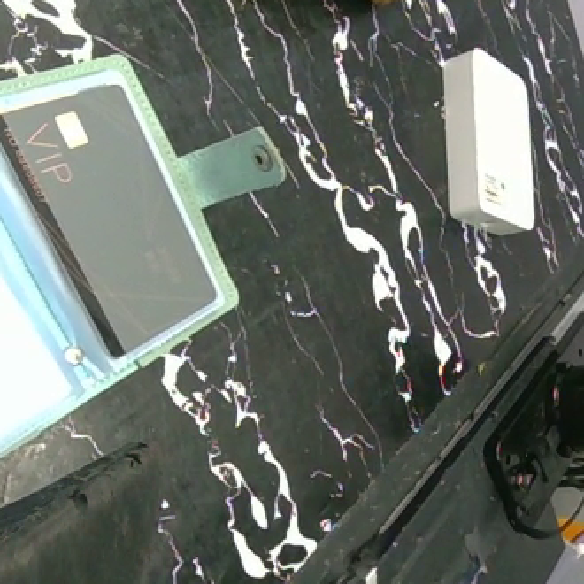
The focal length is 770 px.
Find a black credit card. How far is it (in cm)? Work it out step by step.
Location: (75, 142)
Edge pixels: (53, 99), (168, 329)
Size in pixels = √((168 − 53)² + (329 − 99)²) = 257 px
True size ≈ 8.6 cm
Distance from the camera = focal length × true size ÷ size in pixels = 770 × 8.6 ÷ 257 = 25.8 cm
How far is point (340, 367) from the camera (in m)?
0.37
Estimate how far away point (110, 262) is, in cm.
26.5
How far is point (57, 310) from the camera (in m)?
0.25
